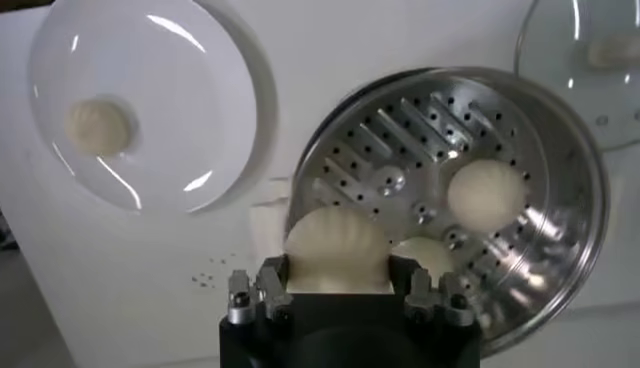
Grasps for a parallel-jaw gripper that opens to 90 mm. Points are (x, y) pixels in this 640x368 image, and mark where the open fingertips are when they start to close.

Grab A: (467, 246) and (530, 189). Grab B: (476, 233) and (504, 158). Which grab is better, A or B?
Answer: B

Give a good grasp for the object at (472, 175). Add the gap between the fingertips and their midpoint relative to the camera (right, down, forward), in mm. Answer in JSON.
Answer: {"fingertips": [[455, 227], [512, 159]], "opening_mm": 90, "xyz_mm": [168, 10, 344]}

